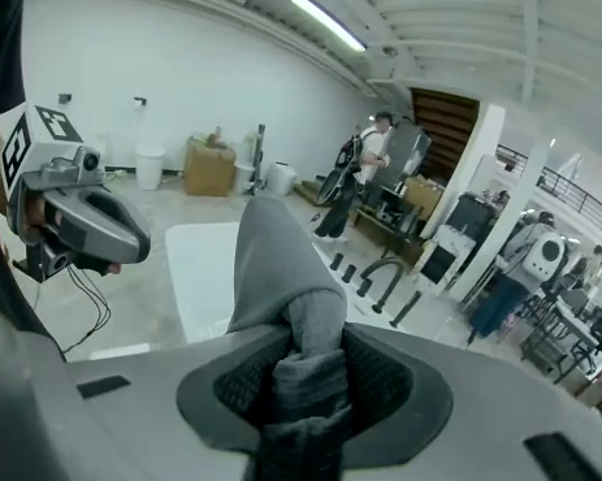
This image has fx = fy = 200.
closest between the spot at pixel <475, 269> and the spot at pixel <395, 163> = spot at pixel <475, 269>
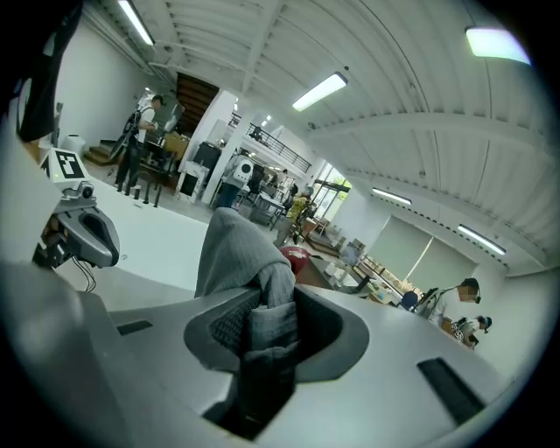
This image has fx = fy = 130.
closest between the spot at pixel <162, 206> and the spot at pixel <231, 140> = spot at pixel <162, 206>
